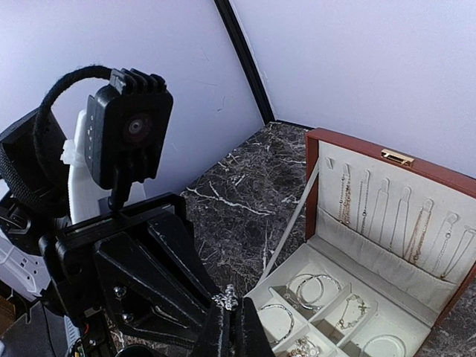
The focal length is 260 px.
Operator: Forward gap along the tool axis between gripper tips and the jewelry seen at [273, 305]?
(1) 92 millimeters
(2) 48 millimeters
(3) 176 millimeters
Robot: 3
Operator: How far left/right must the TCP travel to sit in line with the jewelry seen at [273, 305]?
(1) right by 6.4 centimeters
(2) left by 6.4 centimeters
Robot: 1
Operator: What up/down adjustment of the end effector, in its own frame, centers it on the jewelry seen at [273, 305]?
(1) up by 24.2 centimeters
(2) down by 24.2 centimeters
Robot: 2
